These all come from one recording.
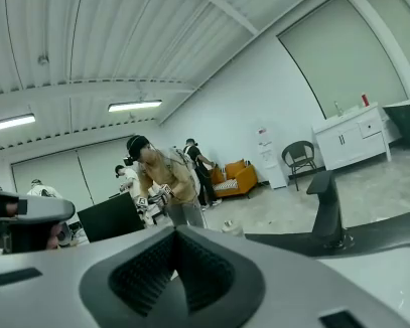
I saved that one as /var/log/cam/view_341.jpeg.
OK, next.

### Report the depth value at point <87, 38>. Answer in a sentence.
Its depth is about 1.10 m.

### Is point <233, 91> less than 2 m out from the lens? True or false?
False

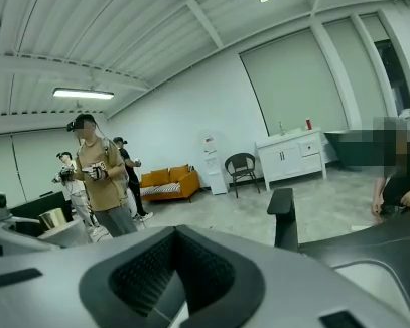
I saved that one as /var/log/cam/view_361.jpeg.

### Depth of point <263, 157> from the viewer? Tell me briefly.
2.43 m, roughly.

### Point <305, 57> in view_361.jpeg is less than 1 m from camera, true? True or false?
False

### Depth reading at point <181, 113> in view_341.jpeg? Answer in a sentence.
It's 4.13 m away.

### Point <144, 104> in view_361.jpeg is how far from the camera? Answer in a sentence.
It's roughly 3.46 m from the lens.

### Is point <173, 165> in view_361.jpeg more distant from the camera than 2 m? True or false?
True

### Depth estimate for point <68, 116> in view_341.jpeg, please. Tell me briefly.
About 2.23 m from the camera.

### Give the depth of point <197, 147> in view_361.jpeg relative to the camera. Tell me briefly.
3.29 m, roughly.

